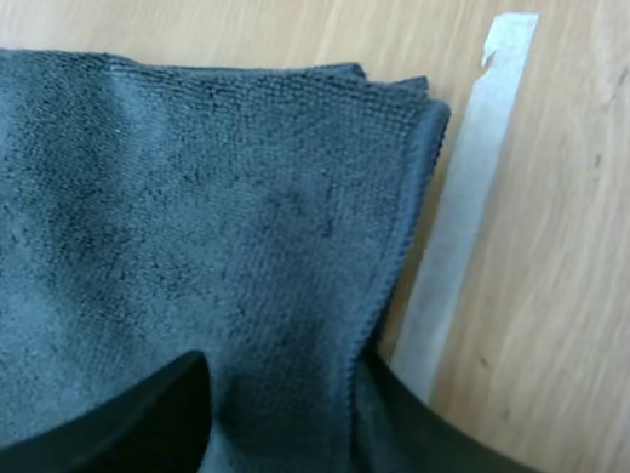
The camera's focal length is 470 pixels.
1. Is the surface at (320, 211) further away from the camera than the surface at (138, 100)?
No.
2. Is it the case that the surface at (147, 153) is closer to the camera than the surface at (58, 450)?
No.
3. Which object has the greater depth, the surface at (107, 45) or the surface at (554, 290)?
The surface at (107, 45).
